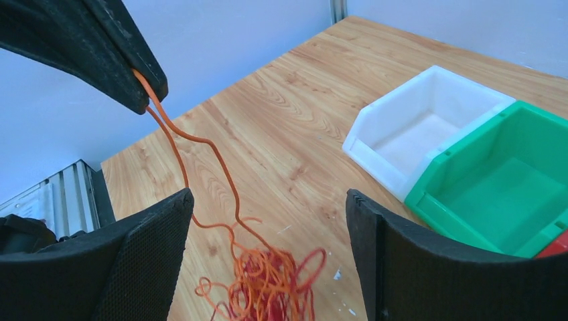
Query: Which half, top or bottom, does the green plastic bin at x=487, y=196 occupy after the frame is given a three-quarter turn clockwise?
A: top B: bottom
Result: A: top
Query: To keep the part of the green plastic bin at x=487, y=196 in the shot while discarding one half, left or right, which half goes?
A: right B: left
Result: B: left
